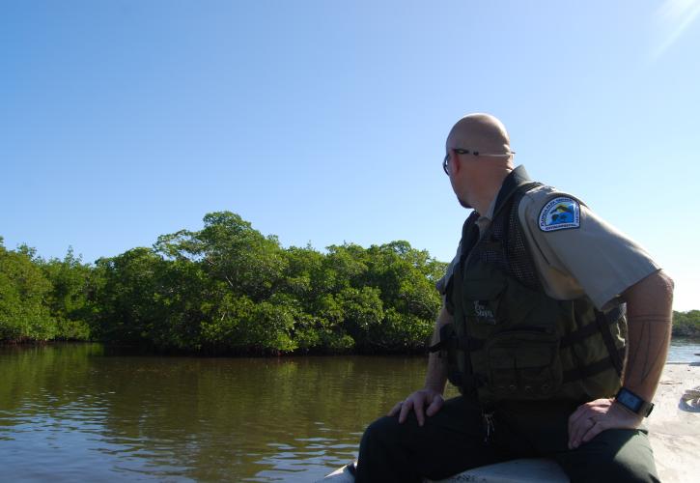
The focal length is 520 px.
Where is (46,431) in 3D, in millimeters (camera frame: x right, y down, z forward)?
(-5596, 3502, 9617)

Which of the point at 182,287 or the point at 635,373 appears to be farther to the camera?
the point at 182,287

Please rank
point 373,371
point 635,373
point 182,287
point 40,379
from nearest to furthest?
point 635,373, point 40,379, point 373,371, point 182,287

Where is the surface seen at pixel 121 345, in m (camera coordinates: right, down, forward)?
(-16.88, 7.66, 38.44)

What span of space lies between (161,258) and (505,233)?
98.2 ft

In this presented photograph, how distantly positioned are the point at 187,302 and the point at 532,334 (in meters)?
27.7

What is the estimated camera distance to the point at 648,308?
1.54 metres

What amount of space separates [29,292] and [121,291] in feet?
25.7

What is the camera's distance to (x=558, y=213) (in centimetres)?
165

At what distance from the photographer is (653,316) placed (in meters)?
1.53

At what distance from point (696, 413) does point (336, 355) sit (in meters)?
27.6

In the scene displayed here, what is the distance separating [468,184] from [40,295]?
4479 cm

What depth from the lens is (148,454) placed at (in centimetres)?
849

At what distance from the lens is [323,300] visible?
29094mm

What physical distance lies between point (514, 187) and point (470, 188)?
0.25 m

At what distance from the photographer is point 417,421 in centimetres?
196

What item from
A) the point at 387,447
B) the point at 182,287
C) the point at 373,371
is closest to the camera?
the point at 387,447

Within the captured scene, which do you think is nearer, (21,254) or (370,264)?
(370,264)

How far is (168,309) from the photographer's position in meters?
27.8

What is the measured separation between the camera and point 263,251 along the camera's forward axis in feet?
92.1

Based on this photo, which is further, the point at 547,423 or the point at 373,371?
the point at 373,371

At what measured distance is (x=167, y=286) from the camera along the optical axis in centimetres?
2797

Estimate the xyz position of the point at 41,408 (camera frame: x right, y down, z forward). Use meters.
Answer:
(-6.96, 3.75, 11.73)
